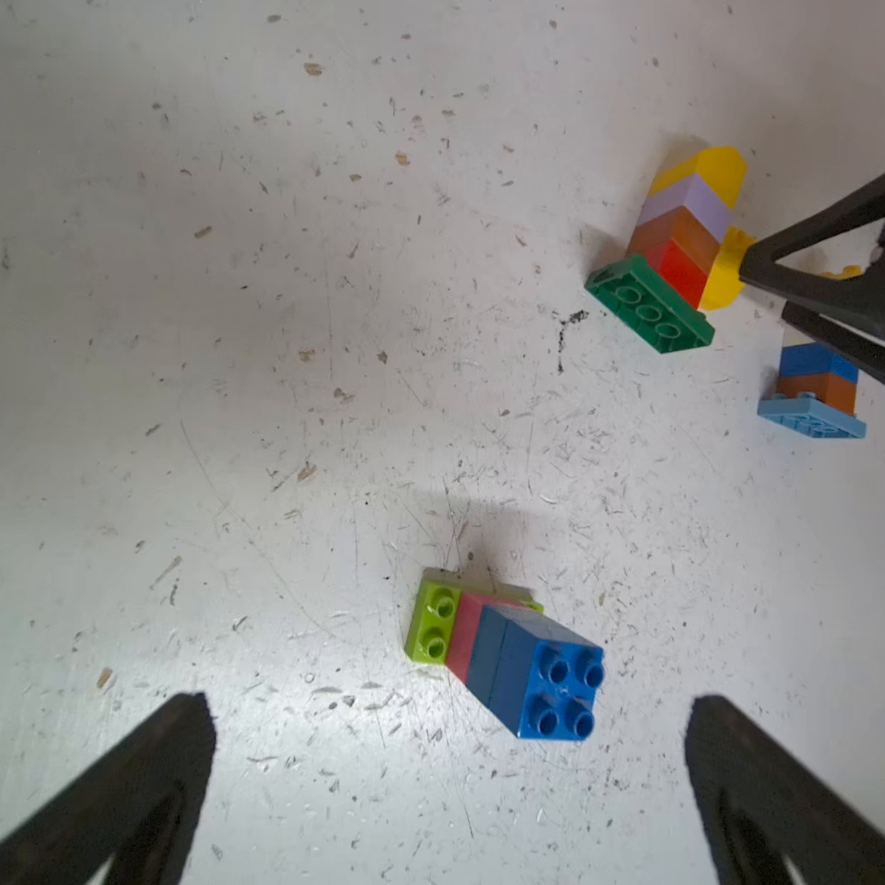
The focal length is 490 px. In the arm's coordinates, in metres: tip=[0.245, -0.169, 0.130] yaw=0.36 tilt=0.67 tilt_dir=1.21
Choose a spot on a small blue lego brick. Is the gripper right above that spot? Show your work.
Small blue lego brick: at (803, 413)
Going straight down, the gripper lands at: (314, 583)
Offset right in the image ~ 0.283 m
Offset up in the image ~ 0.071 m
Image right, in the arm's axes = (cos(yaw), sin(yaw)) = (cos(0.36), sin(0.36)) = (0.936, 0.352)
Image up, in the arm's axes = (-sin(yaw), cos(yaw)) = (-0.352, 0.936)
Move = offset right * image right + offset up * image up = 0.283 * (0.936, 0.352) + 0.071 * (-0.352, 0.936) = (0.240, 0.166) m
Goal = tip + move = (0.245, -0.169) + (0.240, 0.166) = (0.485, -0.003) m
Distance to move = sqrt(0.240**2 + 0.166**2) = 0.292 m
Lined up (within 0.02 m)? 0.292 >= 0.02, so no
